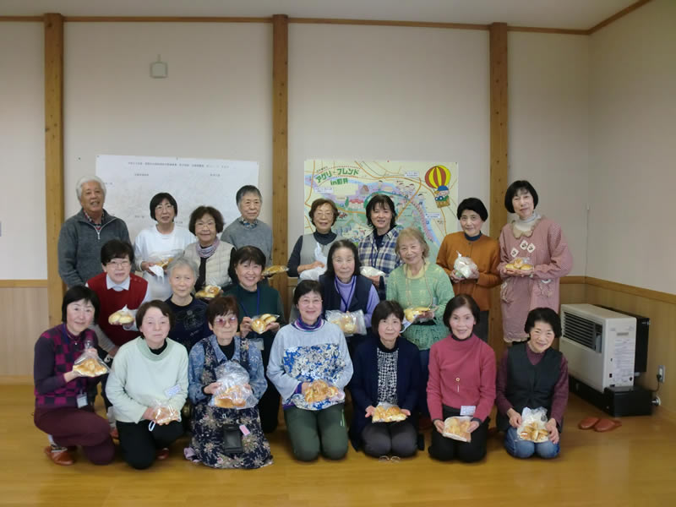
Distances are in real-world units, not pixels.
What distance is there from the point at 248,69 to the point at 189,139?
809 millimetres

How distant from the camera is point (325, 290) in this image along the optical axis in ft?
11.7

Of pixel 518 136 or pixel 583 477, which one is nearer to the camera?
pixel 583 477

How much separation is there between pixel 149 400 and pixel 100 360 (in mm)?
376

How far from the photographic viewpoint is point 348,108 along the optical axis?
4805mm

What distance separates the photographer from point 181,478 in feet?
9.56

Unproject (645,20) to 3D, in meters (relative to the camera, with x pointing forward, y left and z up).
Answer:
(4.19, -2.40, 1.82)

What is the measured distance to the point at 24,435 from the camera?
351cm

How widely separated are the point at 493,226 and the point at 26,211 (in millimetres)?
4144

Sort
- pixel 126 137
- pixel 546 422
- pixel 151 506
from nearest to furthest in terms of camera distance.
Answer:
pixel 151 506
pixel 546 422
pixel 126 137

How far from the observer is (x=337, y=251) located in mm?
3482

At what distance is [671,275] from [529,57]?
2312mm

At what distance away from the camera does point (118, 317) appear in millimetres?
3141

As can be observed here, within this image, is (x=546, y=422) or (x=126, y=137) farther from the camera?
(x=126, y=137)

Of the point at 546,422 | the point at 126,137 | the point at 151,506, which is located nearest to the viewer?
the point at 151,506

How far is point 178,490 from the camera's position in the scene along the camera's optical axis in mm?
2779

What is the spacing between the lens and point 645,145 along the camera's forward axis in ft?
13.8

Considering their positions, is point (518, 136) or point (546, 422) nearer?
point (546, 422)

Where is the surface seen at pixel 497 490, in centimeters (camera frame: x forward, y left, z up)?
(280, -83, -124)

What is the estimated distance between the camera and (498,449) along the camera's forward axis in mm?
3316

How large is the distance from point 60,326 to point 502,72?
13.4ft

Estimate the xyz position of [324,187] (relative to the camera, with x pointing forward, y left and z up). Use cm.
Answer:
(480, 12, 59)

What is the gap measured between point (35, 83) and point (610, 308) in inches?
208
